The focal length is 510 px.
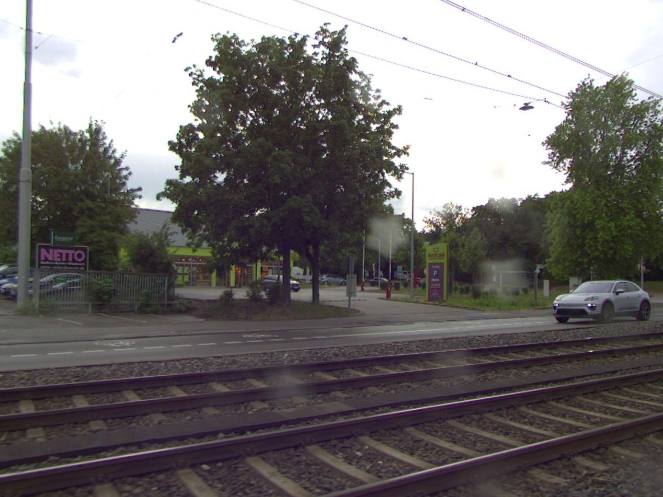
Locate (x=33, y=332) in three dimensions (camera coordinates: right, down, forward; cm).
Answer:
(-865, 233, 1427)

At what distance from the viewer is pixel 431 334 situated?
47.6 feet

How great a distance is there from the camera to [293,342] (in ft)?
40.2

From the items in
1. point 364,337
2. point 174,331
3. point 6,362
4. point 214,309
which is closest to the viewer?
point 6,362

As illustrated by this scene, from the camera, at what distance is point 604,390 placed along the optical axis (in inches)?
307

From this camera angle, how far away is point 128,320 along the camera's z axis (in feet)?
57.9

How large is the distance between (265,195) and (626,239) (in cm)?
3299

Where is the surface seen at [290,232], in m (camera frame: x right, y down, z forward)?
(-1.90, -0.66, 23.17)

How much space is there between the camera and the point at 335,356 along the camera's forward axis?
32.6 feet

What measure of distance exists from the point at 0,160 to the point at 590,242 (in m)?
44.5

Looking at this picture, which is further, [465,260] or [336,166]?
[465,260]

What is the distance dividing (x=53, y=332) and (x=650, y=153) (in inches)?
1569

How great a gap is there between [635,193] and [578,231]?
430 cm

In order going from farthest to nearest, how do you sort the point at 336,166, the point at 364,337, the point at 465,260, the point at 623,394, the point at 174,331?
1. the point at 465,260
2. the point at 336,166
3. the point at 174,331
4. the point at 364,337
5. the point at 623,394

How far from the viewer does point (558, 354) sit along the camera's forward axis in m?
10.7

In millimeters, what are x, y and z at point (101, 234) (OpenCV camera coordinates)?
(-14618, -827, 31770)

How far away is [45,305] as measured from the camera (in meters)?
20.9

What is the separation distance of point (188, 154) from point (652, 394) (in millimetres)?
15622

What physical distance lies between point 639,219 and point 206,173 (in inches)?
1352

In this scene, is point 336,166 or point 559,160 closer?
point 336,166

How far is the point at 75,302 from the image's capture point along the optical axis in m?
25.8

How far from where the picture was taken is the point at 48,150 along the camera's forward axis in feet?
124

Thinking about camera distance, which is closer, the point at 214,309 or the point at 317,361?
the point at 317,361
